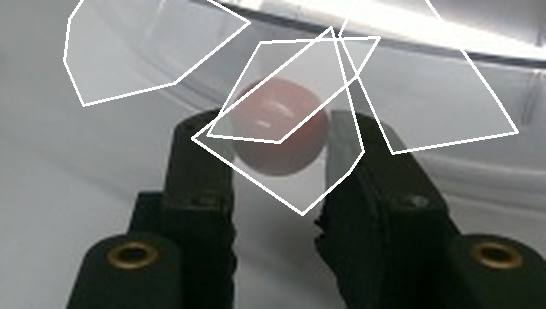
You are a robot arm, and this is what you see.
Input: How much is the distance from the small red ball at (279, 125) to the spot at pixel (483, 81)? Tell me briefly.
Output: 68mm
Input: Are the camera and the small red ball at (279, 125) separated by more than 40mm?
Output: Yes.
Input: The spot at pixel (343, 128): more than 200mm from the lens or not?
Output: No.
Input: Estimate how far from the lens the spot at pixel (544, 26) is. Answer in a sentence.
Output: That's 143mm.
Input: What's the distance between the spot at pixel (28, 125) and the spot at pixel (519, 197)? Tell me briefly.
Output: approx 120mm
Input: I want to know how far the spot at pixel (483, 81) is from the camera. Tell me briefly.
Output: About 139mm.
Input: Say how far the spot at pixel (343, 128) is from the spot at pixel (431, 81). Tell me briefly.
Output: Approximately 57mm.
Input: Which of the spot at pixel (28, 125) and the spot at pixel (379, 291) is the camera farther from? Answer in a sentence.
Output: The more distant is the spot at pixel (28, 125).
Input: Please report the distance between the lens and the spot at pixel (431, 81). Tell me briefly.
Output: About 141mm from the camera.
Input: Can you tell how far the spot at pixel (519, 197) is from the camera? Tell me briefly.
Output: Around 125mm.
